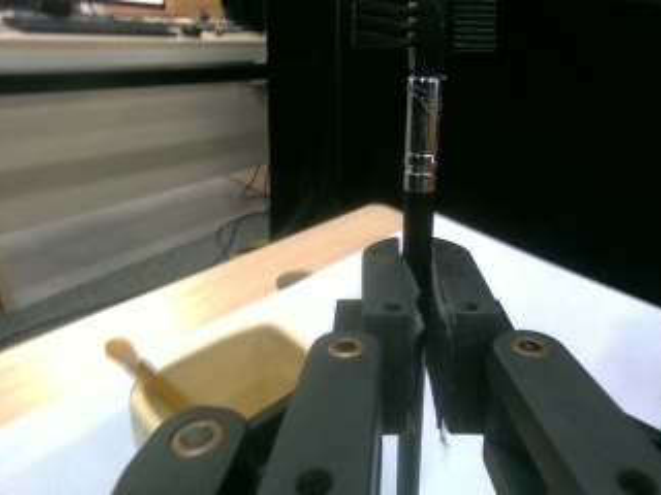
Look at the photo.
From where this photo was taken, how far away is point [298, 258]? Tell me briefly.
Answer:
543 millimeters, roughly.
From where this photo was taken, how far away is point [172, 135]? Tell me briefly.
Answer:
1525 millimeters, roughly.
From where this photo was taken, how far away is point [195, 250]? Tell me briefly.
Answer:
1761 millimeters, roughly.
From where this photo was taken, how far away is point [176, 163]? Tell me briefly.
Answer:
1584 millimeters, roughly.
From where this photo was taken, how far away is point [626, 331]? Tell me briefly.
Answer:
438 millimeters, roughly.
From where this photo was taken, how far away is point [325, 302]? Tell me briefly.
Answer:
442 millimeters, roughly.
Say the depth of point [3, 29]. Tell me briefly.
Answer:
Maybe 1140 millimeters.
